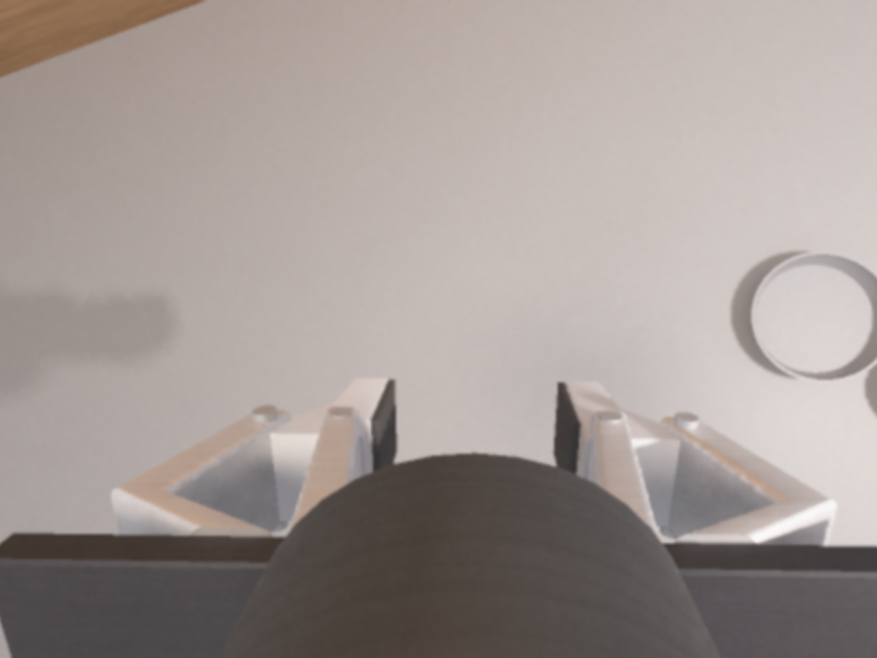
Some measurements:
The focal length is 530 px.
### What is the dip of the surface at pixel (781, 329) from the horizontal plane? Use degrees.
0

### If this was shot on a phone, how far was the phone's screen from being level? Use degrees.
15

